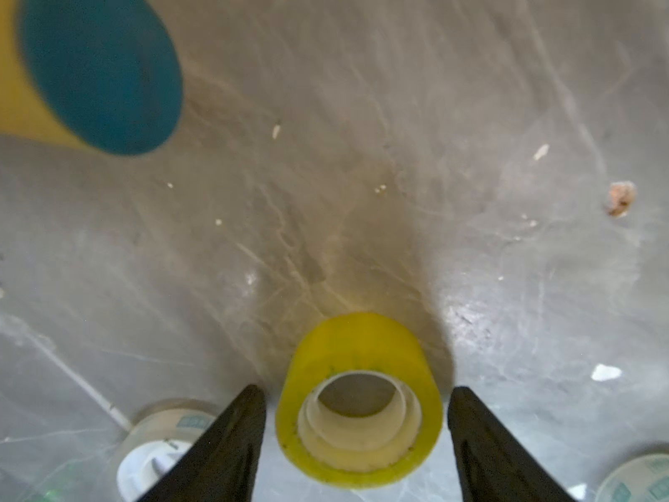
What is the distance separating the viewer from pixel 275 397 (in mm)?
105

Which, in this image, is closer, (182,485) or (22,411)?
(182,485)

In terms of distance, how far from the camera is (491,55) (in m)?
0.071

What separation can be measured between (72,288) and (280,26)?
0.099 m

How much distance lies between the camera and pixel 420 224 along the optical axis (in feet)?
0.278

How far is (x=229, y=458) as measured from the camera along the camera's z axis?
0.261ft

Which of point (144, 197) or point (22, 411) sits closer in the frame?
point (144, 197)

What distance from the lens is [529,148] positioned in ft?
0.252

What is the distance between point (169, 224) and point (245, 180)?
2.7cm

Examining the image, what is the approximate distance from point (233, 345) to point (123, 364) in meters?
0.040

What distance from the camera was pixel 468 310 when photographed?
92 mm

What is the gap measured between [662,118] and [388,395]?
0.377ft

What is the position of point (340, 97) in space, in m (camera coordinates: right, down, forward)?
(0.002, -0.039, 0.076)

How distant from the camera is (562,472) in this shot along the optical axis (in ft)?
0.364

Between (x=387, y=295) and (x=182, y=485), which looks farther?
(x=387, y=295)

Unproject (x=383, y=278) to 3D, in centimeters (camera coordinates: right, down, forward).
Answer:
(1.6, 0.8, 9.0)

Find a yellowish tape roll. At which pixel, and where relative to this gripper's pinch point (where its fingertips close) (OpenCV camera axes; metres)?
[359, 344], offset (0.001, -0.023, -0.014)

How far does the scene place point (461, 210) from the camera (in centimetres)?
8.3
